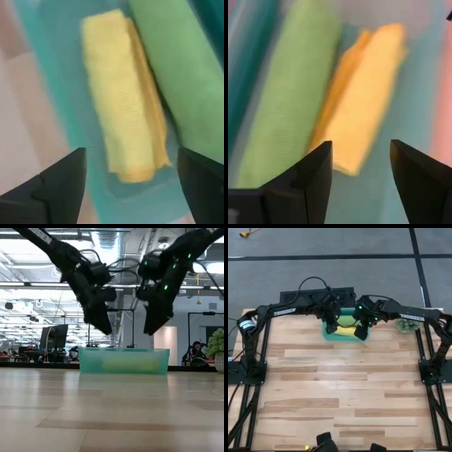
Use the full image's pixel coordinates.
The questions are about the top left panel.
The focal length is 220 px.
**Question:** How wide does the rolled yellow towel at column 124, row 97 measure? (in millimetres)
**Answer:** 61

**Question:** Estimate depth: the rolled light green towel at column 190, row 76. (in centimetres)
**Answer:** 19.2

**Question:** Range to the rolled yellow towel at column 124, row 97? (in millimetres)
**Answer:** 193

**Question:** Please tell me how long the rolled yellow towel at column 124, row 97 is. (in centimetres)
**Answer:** 15.7

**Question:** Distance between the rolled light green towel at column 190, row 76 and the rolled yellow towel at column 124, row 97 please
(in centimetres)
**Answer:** 6.1

